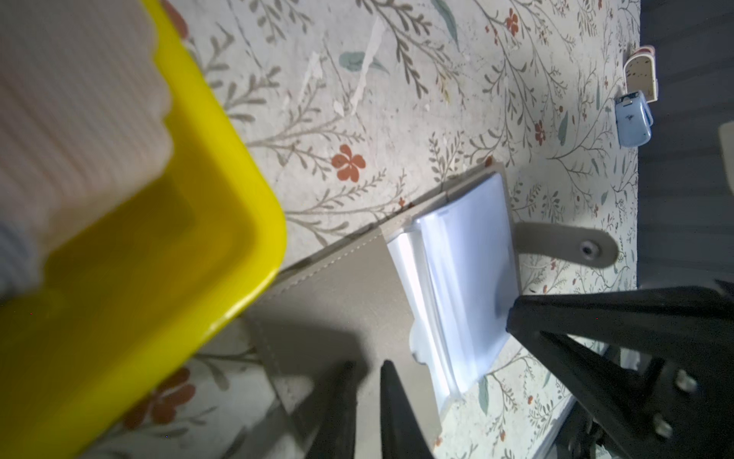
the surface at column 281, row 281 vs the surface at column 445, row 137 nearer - the surface at column 281, row 281
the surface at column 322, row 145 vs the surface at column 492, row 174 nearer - the surface at column 322, row 145
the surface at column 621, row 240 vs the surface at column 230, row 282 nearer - the surface at column 230, row 282
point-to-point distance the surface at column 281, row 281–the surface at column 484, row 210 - 11.9 cm
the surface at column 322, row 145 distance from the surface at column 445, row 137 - 7.2 cm
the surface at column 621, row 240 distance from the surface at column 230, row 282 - 50.7 cm
